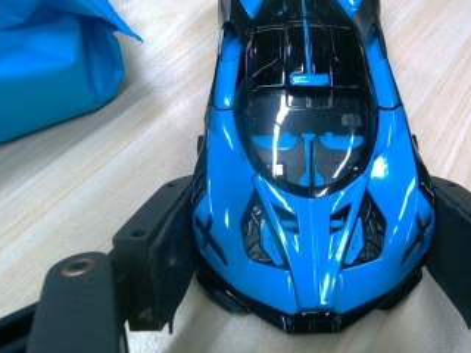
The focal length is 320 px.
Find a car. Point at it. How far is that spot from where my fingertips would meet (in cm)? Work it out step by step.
Where the fingertips would meet: pixel (304, 198), depth ≈ 11.4 cm
Car: pixel (312, 202), depth ≈ 7.8 cm
Ahead = object depth - fingertip depth = 7.8 - 11.4 = -3.6 cm
Right of the fingertips ≈ -0.1 cm
Down from the fingertips ≈ -0.1 cm
Total distance = √(ahead² + right² + down²) = √((-3.6)² + (-0.1)² + (-0.1)²) = 3.6 cm
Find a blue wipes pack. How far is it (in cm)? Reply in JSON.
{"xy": [43, 58], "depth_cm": 10.5}
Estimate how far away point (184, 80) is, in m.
0.141
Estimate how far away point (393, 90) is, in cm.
9.8
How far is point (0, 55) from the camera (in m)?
0.099
